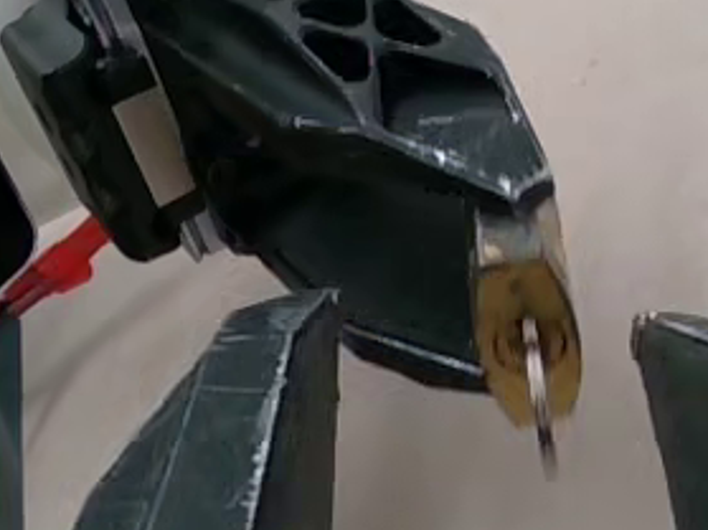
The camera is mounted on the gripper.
**How much farther from the camera is the surface at <100, 336> than the key @ <539, 396>, in inches?**
9.1

**what's the real distance the key @ <539, 396> to the surface at <161, 221>
In inches, please.**
3.3

**Guess how far the surface at <36, 168> is from the lens. In inches, please.**
7.0

**Give an estimate of the distance between the surface at <333, 239> and the surface at <244, 483>. In inches, please.**
3.4

**Distance of the surface at <244, 483> from the lens, in inches?**
2.6

**what is the distance from camera to the surface at <333, 239> minus the distance to the surface at <557, 381>
In inches, please.**
1.7

**Give the depth of the surface at <77, 414> relative to the camera. In inches, please.**
12.4

